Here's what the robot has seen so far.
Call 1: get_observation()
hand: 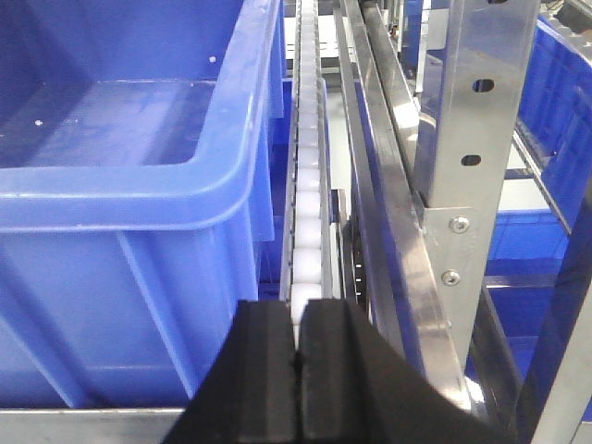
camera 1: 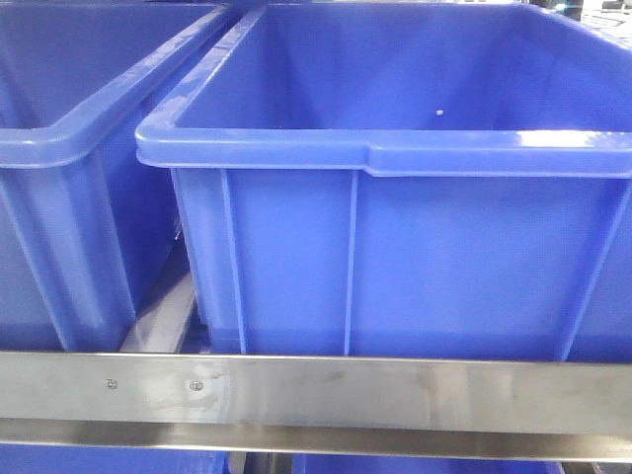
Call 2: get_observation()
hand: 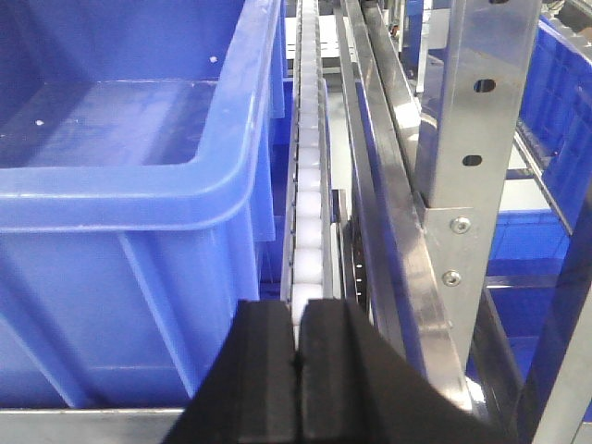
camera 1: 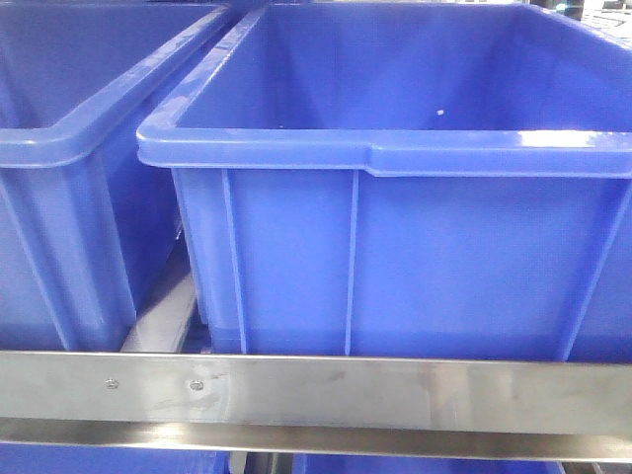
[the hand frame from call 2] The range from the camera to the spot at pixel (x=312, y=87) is 52.3 cm.
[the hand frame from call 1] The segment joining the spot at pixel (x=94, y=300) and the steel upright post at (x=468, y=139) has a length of 22.9 cm.
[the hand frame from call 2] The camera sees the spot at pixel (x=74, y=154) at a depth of 47.4 cm.
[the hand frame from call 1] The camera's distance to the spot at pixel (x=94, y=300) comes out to 20.0 cm.
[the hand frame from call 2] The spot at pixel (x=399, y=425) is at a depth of 6.5 cm.
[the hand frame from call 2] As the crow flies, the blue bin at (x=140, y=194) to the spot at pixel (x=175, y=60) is 48.2 cm.
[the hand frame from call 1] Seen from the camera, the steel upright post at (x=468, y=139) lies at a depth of 28.8 cm.
